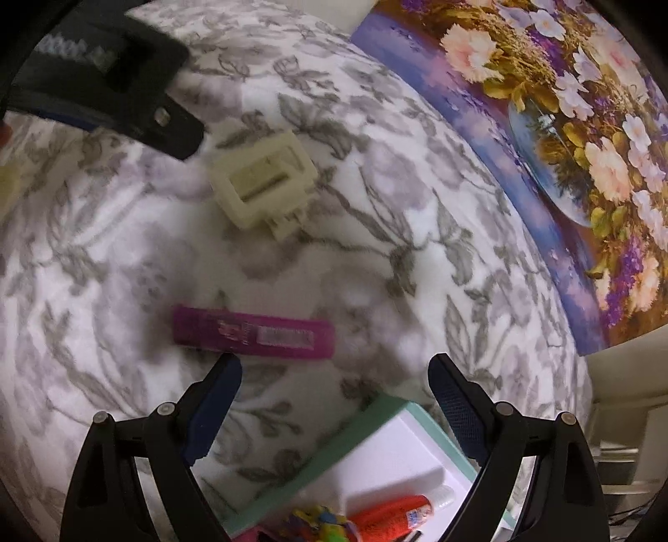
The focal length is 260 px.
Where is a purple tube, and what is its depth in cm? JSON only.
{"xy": [253, 335], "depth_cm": 11.1}
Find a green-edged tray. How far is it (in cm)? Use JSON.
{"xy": [368, 421], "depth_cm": 11.1}
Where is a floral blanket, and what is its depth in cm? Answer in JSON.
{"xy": [125, 259], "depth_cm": 10.4}
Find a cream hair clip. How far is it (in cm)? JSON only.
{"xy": [261, 183], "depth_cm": 11.7}
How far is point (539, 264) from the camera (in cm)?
23.6
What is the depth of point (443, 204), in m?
0.189
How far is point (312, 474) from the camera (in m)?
0.090
